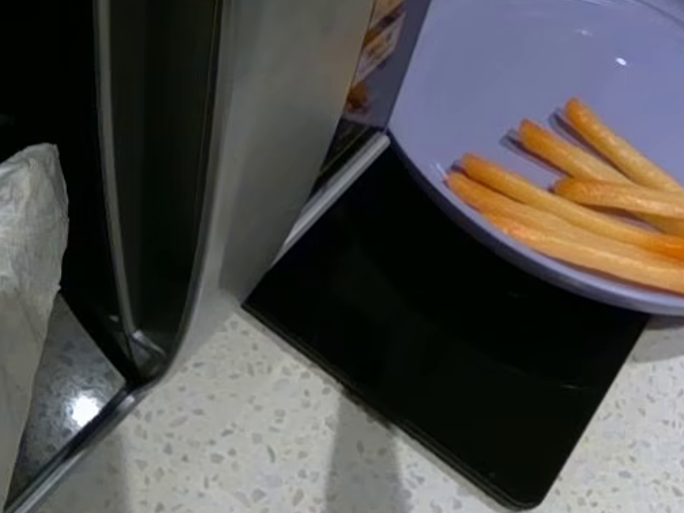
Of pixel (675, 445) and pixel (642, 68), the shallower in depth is pixel (675, 445).
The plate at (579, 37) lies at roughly 371 mm from the camera.
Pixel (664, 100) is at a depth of 361 mm.
